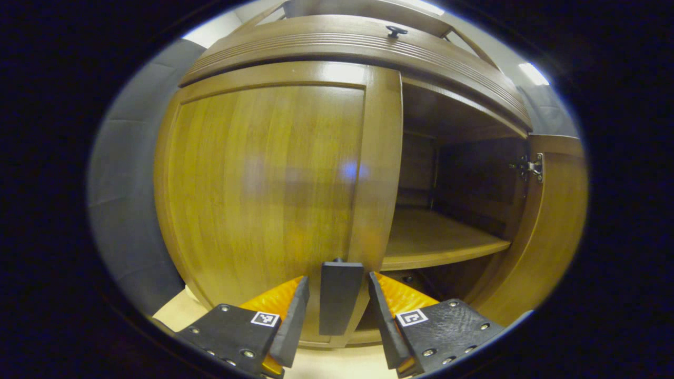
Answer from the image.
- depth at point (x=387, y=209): 12.6 centimetres.
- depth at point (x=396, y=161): 12.1 centimetres.
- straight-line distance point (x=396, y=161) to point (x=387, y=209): 4.3 centimetres.
